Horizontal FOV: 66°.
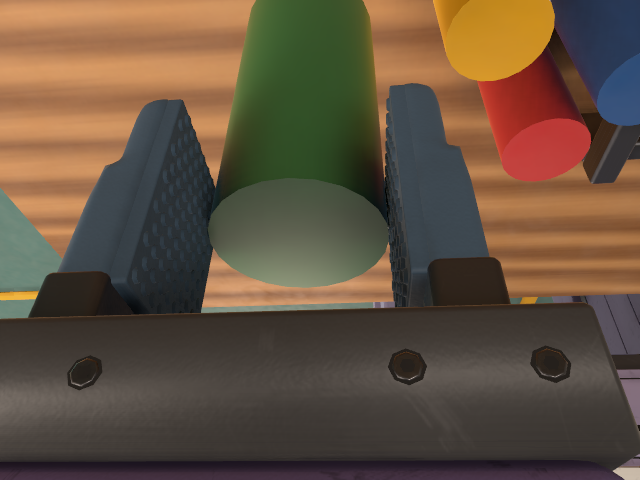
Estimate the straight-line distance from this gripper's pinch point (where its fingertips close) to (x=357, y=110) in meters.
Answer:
0.022

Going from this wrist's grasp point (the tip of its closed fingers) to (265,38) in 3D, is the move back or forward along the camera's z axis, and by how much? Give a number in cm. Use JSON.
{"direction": "forward", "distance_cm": 2.4}

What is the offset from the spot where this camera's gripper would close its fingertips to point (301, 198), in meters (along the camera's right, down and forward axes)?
(0.002, 0.013, -0.012)

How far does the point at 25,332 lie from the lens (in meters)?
0.071

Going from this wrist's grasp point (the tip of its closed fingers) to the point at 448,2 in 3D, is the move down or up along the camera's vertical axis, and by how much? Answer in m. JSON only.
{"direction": "up", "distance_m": 0.087}

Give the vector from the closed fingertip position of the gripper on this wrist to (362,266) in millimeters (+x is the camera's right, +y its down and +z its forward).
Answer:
(19, 31, 11)

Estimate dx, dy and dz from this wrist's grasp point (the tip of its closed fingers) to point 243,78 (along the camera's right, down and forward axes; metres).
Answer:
(-0.017, -0.026, 0.020)

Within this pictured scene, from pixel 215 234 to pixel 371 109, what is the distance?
0.190ft

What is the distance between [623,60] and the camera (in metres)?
0.236

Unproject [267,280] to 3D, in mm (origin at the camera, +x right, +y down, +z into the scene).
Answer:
(-16, 12, 147)

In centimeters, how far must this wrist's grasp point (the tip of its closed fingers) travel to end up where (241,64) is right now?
4.9

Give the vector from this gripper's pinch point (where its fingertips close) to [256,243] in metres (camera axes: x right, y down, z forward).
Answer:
(-0.010, 0.024, 0.003)

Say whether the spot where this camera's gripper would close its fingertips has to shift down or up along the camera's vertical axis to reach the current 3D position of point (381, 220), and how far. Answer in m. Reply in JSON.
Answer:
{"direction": "down", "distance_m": 0.018}

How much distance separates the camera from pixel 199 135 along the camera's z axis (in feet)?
1.326

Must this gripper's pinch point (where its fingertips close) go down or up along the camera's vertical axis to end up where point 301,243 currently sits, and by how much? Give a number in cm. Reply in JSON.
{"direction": "down", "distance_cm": 2.4}

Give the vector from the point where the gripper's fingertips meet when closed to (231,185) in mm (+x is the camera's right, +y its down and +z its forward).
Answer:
(-15, 10, -10)

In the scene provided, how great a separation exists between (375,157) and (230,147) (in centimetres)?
3.9

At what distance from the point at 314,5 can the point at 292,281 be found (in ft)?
0.292

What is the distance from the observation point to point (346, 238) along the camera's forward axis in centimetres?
13.0

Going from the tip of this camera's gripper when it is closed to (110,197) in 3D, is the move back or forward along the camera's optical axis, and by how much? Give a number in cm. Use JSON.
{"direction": "back", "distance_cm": 3.3}
